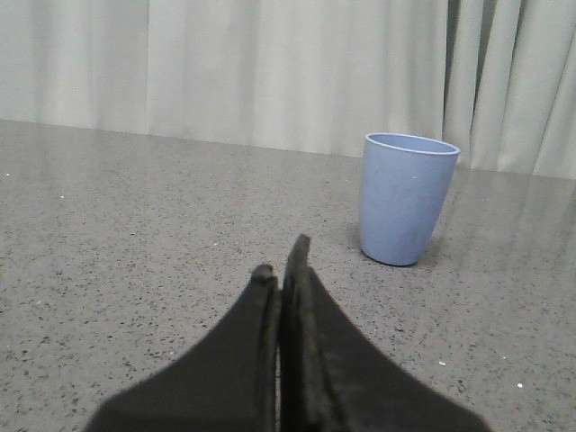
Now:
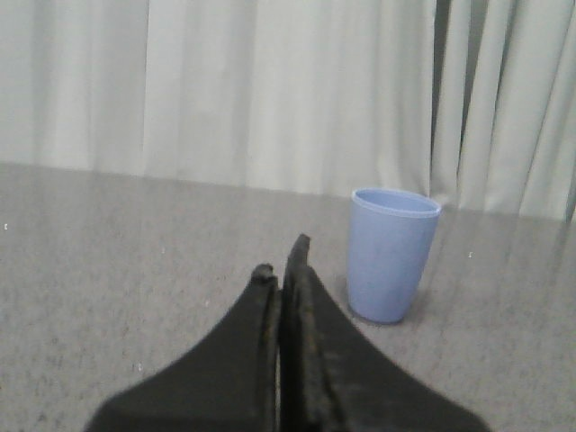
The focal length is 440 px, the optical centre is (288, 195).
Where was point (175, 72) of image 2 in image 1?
[178, 24]
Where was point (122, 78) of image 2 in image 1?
[124, 31]
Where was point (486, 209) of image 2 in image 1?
[500, 167]
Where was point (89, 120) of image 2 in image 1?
[91, 75]
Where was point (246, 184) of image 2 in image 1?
[252, 142]
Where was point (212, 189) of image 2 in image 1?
[218, 147]
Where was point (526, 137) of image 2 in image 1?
[543, 92]
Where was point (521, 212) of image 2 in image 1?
[535, 172]
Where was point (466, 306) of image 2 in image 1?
[482, 252]
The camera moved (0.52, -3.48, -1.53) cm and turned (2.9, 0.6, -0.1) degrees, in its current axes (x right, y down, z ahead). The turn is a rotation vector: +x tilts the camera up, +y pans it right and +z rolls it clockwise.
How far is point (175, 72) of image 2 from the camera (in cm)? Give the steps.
Same point in image 1: (178, 24)
Lens distortion: small
Corrected for the turn = (178, 24) rotated by (-2.9, -0.6, 0.1) degrees = (175, 49)
Parallax in y = 49 - 72 = -23 px
Pixels from centre = 49 - 195 = -146 px
Depth = (focal length * move down - pixels from centre * move ahead) / parallax = (440 * (-3.48) - (-146) * (-1.53)) / (-23) = (-1531.2 - 223.38) / (-23) = -1754.58 / (-23) = 76.3 cm
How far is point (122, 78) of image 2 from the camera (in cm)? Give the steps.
Same point in image 1: (124, 31)
Lens distortion: small
Corrected for the turn = (124, 31) rotated by (-2.9, -0.6, 0.1) degrees = (122, 55)
Parallax in y = 55 - 78 = -23 px
Pixels from centre = 55 - 195 = -140 px
Depth = (focal length * move down - pixels from centre * move ahead) / parallax = (440 * (-3.48) - (-140) * (-1.53)) / (-23) = (-1531.2 - 214.2) / (-23) = -1745.4 / (-23) = 75.9 cm
